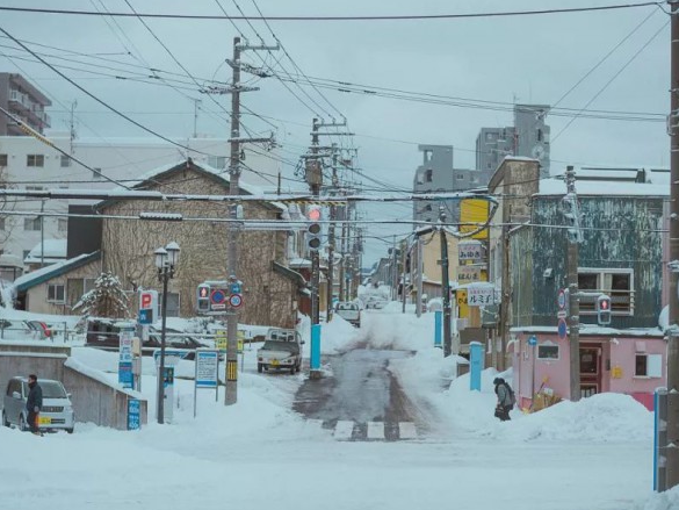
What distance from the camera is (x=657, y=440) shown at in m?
17.4

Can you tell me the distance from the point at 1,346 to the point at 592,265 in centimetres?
2230

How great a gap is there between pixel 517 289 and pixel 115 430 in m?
19.3

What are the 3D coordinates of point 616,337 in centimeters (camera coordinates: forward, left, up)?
(4073, -1056, -314)

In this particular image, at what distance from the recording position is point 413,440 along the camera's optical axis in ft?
101

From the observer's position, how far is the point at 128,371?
108 ft

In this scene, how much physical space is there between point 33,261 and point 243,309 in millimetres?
21570

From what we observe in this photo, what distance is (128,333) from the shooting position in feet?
108

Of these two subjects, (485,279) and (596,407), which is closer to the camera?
(596,407)

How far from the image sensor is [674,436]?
15.3m

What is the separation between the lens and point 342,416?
37.4 m

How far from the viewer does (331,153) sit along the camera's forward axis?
193 ft

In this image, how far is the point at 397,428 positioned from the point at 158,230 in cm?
3092

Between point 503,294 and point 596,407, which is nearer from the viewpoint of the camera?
point 596,407

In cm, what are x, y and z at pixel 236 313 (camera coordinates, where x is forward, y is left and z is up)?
(3449, 330, -185)

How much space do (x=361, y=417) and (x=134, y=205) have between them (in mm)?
29675

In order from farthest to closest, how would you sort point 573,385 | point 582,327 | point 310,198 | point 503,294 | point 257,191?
point 257,191
point 503,294
point 582,327
point 573,385
point 310,198

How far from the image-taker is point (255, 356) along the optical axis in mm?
57252

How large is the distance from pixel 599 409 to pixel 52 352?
18.9 meters

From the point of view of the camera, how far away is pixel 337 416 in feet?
123

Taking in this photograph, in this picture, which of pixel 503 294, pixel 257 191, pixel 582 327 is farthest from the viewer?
pixel 257 191

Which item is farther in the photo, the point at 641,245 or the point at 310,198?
the point at 641,245

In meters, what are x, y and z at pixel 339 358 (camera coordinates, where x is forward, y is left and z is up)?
(63.94, 0.00, -6.13)
